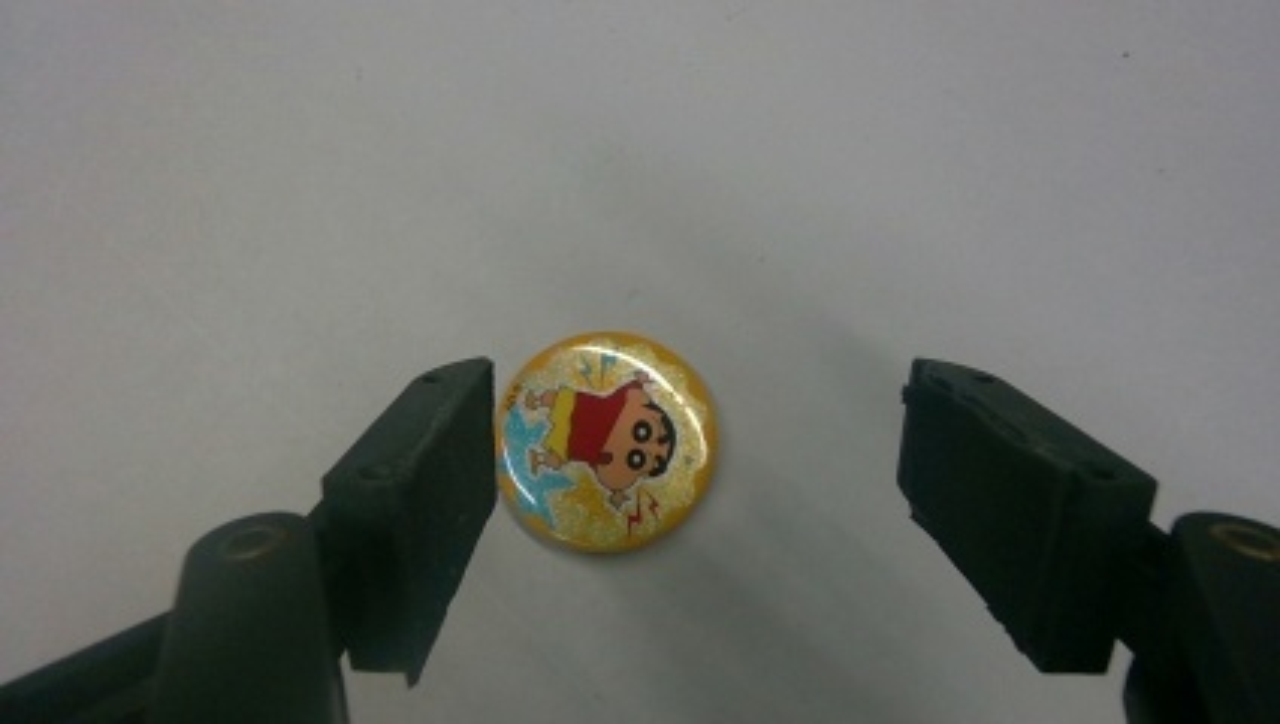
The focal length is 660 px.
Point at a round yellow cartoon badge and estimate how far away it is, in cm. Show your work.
Pixel: (605, 417)
Edges: (605, 333), (605, 550)
Span in the image = 550 - 333 = 217 px
True span ≈ 4.3 cm
Depth = focal length · true span / span in the image = 660 · 4.3 / 217 = 13.1 cm
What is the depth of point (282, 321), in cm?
13.8
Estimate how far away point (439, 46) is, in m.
0.16
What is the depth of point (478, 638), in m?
0.12
